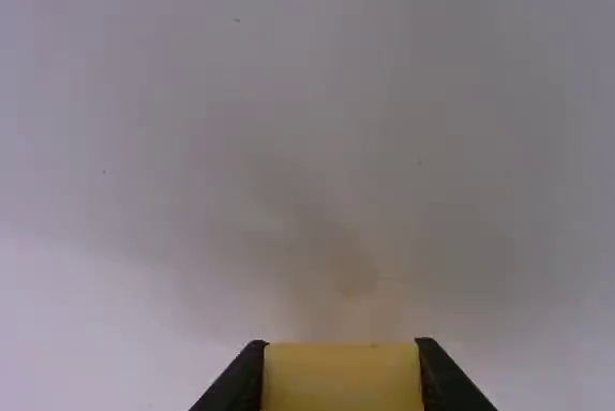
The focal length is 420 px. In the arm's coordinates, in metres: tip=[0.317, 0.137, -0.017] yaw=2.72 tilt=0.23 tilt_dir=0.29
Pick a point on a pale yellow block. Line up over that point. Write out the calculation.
Pale yellow block: at (336, 401)
Going straight down, the gripper lands at: (347, 363)
Offset right in the picture ≈ 0.001 m
Offset up in the picture ≈ 0.006 m (measured parallel to the ground, though from here the point appears below the landing spot)
Picture right, in the arm's axes = (cos(yaw), sin(yaw)) = (cos(2.72), sin(2.72)) = (-0.912, 0.409)
Picture up, in the arm's axes = (-sin(yaw), cos(yaw)) = (-0.409, -0.912)
Move = offset right × picture right + offset up × picture up = 0.001 × (-0.912, 0.409) + 0.006 × (-0.409, -0.912) = (-0.003, -0.005) m
Target = tip + move = (0.317, 0.137) + (-0.003, -0.005) = (0.314, 0.132) m
Length of the move = √((-0.003)² + (-0.005)²) = 0.006 m
Lined up already (within 0.02 m)? 0.006 < 0.02, so yes
